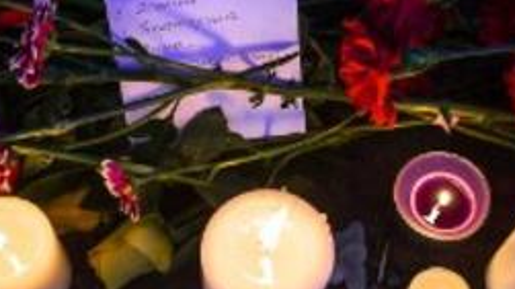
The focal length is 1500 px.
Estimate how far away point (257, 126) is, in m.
1.020
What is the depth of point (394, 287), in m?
1.059
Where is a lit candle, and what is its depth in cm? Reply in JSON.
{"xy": [265, 267], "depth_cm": 93.0}
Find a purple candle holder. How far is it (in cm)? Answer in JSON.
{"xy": [442, 195], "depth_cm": 103.1}
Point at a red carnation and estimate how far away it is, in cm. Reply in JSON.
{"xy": [368, 72], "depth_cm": 87.5}
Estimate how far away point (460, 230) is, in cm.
102.6
